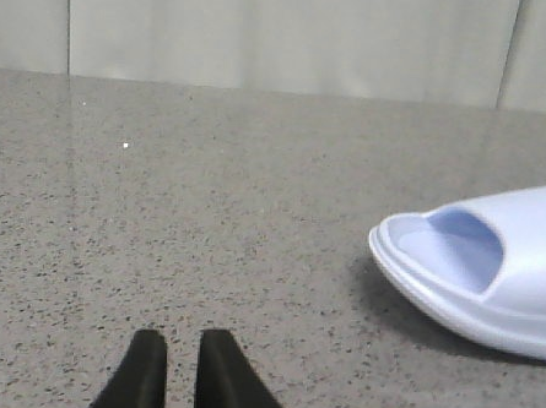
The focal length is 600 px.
fingertips to the slipper at pixel column 485, row 262 along approach axis: 14.8 cm
TCP lateral offset to the slipper at pixel column 485, row 262: 13.7 cm to the right
